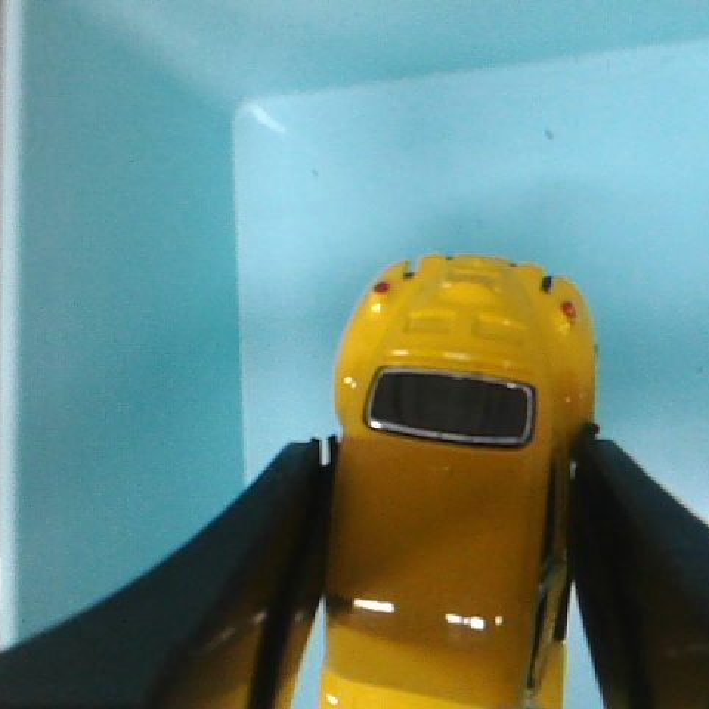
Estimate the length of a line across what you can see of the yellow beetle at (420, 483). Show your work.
Physical size ≈ 3.7 cm
Edges: (337, 479), (567, 490)
Size in pixels = √((567 - 337)² + (490 - 479)²) = 230 px
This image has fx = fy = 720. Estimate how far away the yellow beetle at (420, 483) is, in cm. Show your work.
Distance from the camera = focal length · physical size / size in pixels = 720 · 3.7 / 230 = 11.6 cm
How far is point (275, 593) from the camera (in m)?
0.090
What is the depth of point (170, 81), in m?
0.222
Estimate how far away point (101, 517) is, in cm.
17.9
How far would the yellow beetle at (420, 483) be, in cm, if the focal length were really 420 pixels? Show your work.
Distance from the camera = focal length · physical size / size in pixels = 420 · 3.7 / 230 = 6.8 cm
